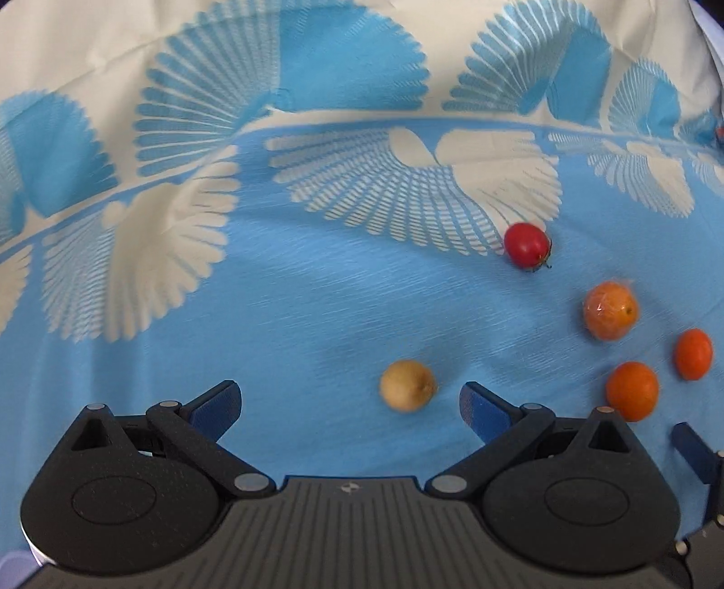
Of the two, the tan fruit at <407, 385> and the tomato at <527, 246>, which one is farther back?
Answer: The tomato
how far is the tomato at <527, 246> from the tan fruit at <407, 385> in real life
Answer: 11.9 cm
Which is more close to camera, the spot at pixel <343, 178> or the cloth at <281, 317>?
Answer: The cloth at <281, 317>
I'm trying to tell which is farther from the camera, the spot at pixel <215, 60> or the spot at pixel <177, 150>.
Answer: The spot at pixel <177, 150>
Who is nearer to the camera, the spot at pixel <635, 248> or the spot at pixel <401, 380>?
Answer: The spot at pixel <401, 380>
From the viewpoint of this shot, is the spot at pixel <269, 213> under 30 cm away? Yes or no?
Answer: Yes
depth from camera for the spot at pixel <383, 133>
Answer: 24.4 cm
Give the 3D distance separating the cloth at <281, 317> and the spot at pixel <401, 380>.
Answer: 8.0 cm
